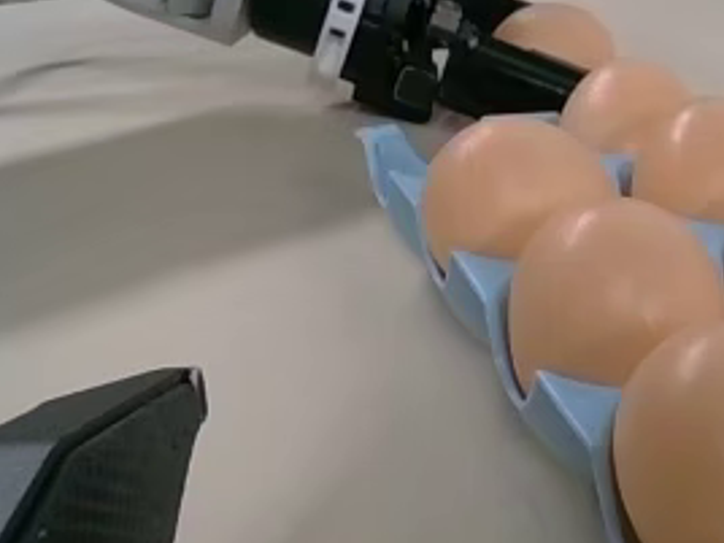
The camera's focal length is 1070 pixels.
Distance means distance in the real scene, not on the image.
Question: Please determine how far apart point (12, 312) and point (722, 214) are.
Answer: 169 millimetres.

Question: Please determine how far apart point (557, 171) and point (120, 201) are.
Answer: 153 millimetres.

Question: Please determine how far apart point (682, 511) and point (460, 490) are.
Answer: 68 millimetres.

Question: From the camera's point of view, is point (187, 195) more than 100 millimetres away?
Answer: Yes.

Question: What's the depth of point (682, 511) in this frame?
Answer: 142 millimetres.

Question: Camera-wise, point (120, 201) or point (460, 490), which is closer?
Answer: Point (460, 490).

